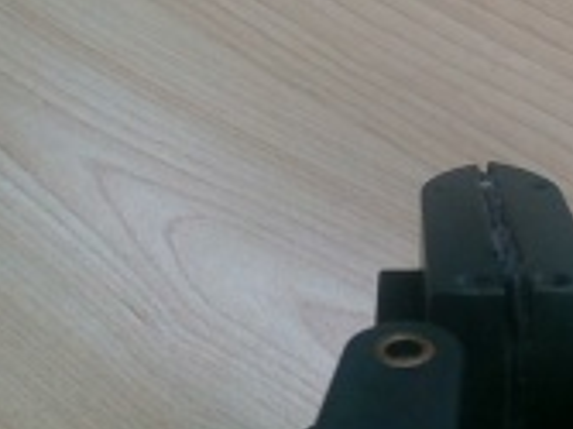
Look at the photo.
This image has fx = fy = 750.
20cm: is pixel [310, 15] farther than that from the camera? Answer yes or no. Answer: yes
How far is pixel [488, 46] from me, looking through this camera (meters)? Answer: 0.233m
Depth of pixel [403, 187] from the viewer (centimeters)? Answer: 20.8cm
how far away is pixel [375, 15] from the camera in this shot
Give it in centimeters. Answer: 24.3cm
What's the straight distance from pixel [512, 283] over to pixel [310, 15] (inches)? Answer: 7.1in
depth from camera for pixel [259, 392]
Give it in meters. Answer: 0.182m
